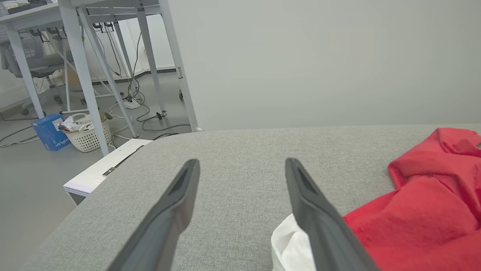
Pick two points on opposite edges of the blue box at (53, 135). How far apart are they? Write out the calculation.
Real size ≈ 21.4 cm
Edge pixels: (45, 116), (59, 148)
Size in the image = sqrt((59 - 45)^2 + (148 - 116)^2) = 35 px
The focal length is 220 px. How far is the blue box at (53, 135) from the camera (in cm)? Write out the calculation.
Distance = focal length * real size / size in the image = 220 * 21.4 / 35 = 134.5 cm
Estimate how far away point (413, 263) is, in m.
0.16
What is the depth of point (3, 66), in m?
1.76
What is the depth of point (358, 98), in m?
0.58
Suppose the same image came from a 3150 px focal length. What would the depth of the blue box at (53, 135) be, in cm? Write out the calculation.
Distance = focal length * real size / size in the image = 3150 * 21.4 / 35 = 1926.0 cm
